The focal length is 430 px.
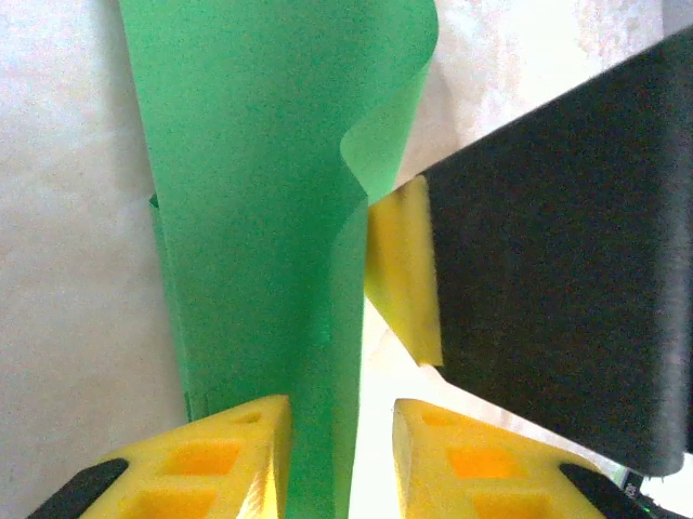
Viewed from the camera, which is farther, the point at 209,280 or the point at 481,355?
the point at 209,280

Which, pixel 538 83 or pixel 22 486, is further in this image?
pixel 538 83

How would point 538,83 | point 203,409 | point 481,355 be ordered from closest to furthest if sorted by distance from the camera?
1. point 481,355
2. point 203,409
3. point 538,83

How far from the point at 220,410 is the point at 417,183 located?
2.67 inches

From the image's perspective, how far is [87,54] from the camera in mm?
80

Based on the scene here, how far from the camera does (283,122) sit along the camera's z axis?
105 millimetres

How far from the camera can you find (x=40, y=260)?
0.08 m

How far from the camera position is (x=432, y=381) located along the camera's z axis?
6.27 inches

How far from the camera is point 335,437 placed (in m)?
0.10

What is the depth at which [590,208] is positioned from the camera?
0.05m

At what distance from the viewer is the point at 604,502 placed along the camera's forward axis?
0.178 feet

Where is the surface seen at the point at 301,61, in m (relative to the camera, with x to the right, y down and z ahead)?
(-0.010, -0.052, 0.109)

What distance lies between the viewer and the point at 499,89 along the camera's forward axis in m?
0.19

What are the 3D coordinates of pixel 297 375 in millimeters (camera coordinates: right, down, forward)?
(-10, 28, 106)

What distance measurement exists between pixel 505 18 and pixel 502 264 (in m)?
0.18

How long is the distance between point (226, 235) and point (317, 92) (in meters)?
0.05

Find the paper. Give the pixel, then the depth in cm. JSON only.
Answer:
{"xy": [261, 162], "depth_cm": 10.2}
